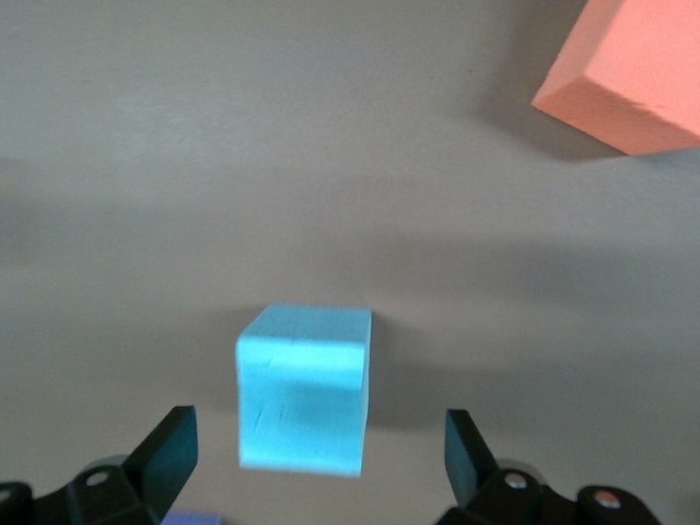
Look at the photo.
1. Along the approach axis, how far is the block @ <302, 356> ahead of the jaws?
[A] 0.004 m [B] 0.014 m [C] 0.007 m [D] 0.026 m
[D] 0.026 m
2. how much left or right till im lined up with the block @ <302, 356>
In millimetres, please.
left: 11 mm
